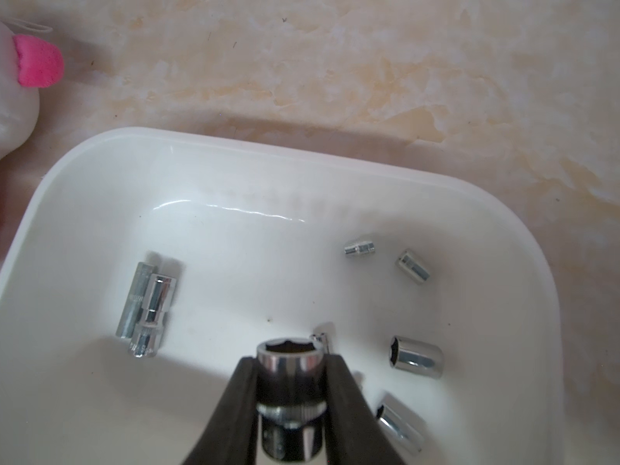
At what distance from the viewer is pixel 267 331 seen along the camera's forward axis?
17.2 centimetres

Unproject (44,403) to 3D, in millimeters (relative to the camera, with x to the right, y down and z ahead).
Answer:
(-140, 84, 127)

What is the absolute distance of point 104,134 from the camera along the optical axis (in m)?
0.132

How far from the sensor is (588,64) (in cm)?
21.8

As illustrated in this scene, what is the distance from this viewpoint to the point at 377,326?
0.566ft

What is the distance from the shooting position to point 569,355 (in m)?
0.175

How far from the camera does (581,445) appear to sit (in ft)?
0.543

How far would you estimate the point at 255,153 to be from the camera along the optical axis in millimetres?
131

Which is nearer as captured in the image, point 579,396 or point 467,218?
point 467,218

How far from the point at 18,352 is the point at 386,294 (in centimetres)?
20.8

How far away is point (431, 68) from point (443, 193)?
0.452 feet

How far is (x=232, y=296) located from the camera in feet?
0.574

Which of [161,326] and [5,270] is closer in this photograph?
[5,270]

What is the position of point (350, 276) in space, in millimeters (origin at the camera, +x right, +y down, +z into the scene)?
(26, 28, 178)

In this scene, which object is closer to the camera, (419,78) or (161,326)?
(161,326)

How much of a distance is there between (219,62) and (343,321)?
22.0 cm

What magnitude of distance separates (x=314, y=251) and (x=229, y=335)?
7.8 cm

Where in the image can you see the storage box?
(195, 138)
